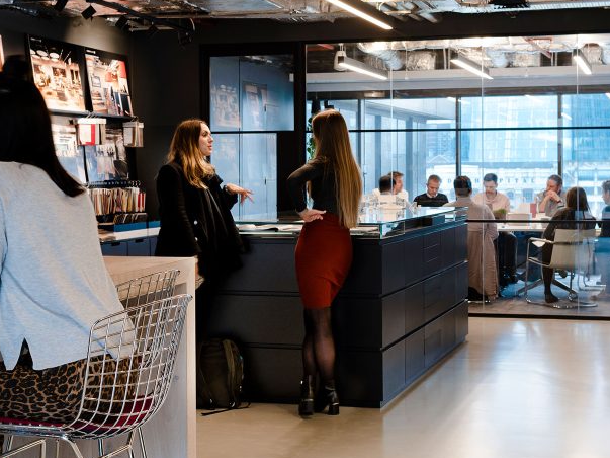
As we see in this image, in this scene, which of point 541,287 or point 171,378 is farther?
point 541,287

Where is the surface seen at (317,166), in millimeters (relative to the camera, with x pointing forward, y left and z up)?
(5959, -66, 338)

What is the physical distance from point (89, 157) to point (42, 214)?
701cm

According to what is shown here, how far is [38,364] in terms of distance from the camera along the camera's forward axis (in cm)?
299

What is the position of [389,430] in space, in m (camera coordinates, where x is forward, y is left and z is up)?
(5.71, -0.45, -1.05)

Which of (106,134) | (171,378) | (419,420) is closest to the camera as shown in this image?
(171,378)

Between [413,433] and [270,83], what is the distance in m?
5.86

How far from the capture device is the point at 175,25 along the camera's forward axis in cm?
1007

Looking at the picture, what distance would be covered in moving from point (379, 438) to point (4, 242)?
304 cm

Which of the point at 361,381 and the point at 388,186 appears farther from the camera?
the point at 388,186

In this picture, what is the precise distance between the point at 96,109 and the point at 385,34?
111 inches

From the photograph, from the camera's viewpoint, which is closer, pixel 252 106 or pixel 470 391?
pixel 470 391

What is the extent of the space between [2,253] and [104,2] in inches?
244

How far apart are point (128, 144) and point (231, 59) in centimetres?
136

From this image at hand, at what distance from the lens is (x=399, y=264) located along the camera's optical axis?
652 centimetres

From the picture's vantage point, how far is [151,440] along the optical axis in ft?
12.4

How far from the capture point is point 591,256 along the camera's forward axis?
33.4 feet

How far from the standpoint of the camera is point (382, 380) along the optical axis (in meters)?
6.21

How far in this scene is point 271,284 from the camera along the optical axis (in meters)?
6.35

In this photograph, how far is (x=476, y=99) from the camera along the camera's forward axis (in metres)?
10.5

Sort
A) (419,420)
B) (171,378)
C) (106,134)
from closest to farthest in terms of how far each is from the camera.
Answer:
(171,378) < (419,420) < (106,134)

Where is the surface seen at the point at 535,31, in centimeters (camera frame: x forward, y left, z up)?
(1013, -214, 182)

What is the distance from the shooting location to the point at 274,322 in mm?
6353
